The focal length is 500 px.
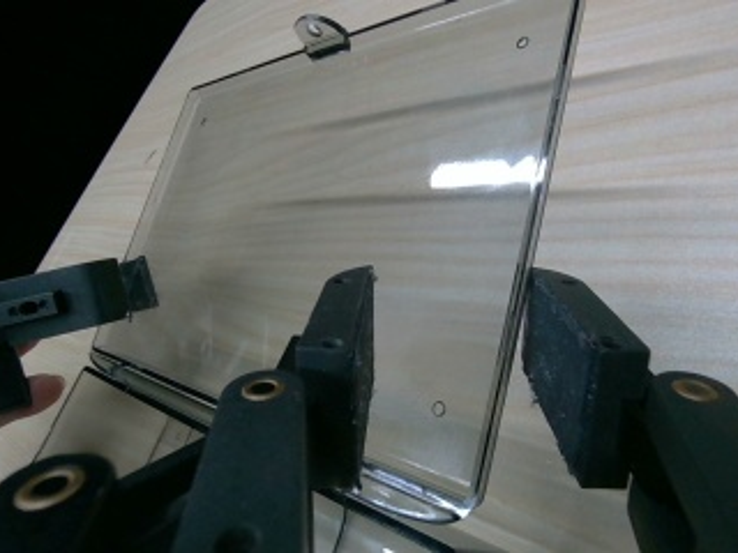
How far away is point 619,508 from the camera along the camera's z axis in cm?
11.1

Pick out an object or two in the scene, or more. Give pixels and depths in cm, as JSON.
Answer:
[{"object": "lid", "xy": [360, 194], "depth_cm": 22.5}]

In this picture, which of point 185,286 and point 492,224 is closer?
point 492,224

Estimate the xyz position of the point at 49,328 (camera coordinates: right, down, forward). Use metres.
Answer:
(-0.112, 0.018, 0.185)

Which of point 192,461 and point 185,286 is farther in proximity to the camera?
point 185,286

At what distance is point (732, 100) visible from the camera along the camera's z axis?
0.449 ft

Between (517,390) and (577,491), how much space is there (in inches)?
1.20

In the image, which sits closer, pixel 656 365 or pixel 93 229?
pixel 656 365

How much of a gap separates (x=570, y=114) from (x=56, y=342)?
360 millimetres

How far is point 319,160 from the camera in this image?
259 millimetres

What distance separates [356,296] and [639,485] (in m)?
0.053

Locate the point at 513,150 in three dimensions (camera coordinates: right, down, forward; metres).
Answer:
(0.053, -0.046, 0.180)

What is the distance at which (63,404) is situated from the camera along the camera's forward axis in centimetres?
31.2

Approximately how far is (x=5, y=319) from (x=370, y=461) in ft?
0.435

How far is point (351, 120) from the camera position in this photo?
25.7 centimetres

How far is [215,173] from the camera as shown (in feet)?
1.076

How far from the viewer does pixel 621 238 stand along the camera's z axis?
139 mm

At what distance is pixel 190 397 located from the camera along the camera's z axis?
0.774 feet
